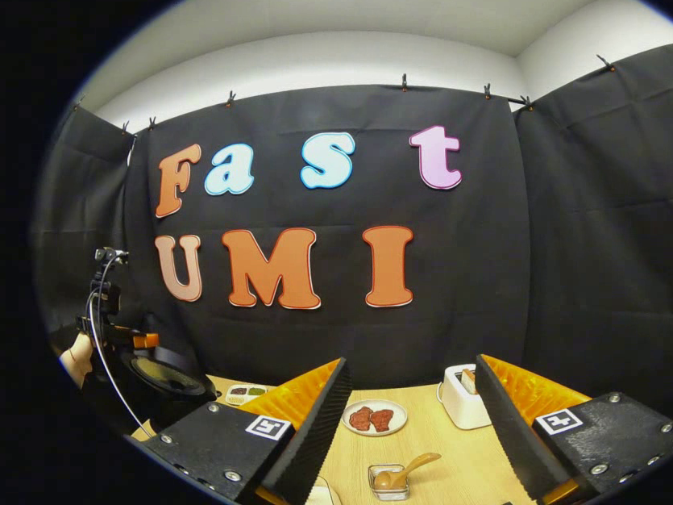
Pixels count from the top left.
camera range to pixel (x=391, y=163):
32.5 inches.
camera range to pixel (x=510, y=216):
30.7 inches.
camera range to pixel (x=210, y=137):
35.4 inches.
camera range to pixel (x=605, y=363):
14.4 inches.
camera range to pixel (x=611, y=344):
14.4 inches.
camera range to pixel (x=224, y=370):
37.3 inches.
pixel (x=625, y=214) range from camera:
13.9 inches.
